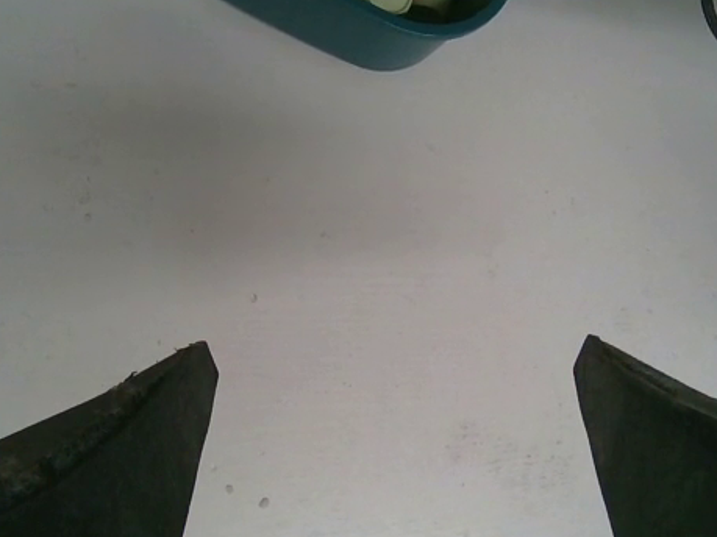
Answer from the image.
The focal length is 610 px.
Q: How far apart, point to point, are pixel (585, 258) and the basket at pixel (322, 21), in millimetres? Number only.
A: 191
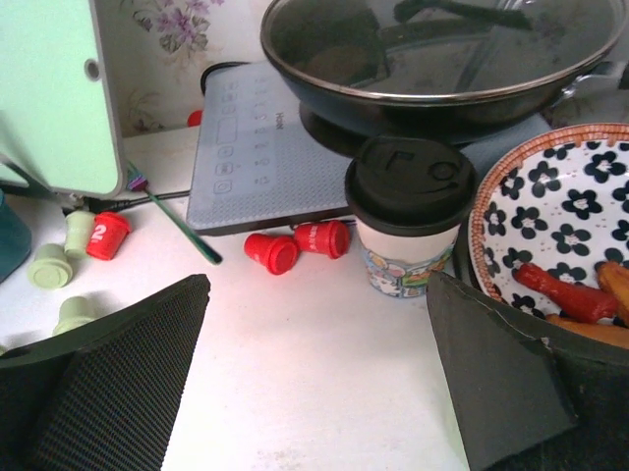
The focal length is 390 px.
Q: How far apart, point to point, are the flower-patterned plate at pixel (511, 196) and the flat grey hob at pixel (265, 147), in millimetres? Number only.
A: 233
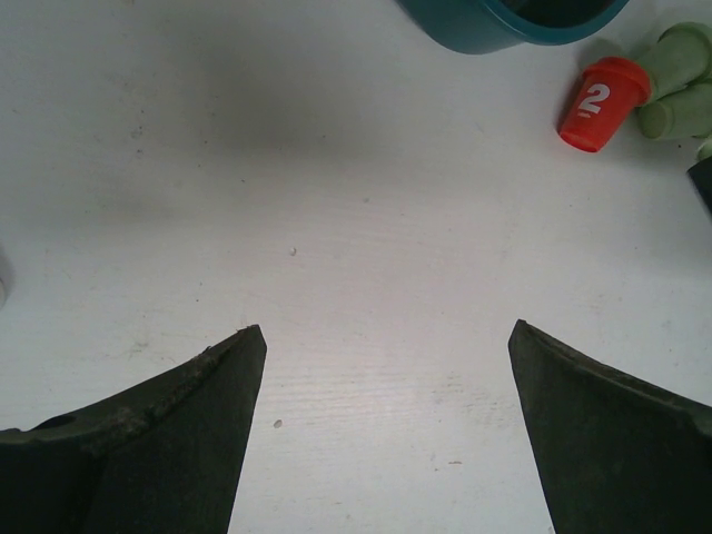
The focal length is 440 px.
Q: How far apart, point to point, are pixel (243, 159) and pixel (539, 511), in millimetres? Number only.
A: 306
